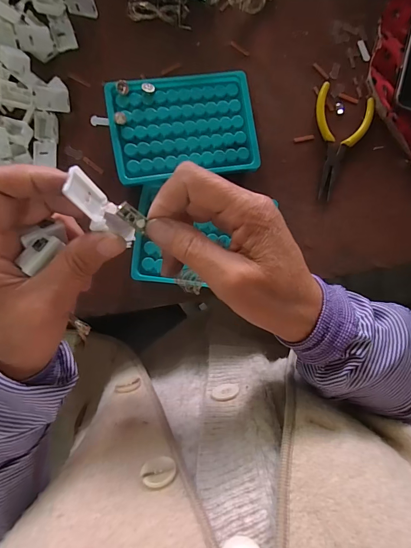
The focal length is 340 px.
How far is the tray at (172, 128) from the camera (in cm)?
33.5
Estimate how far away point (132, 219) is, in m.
0.202
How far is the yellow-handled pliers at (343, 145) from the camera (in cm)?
36.0
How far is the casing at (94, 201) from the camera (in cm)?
20.4
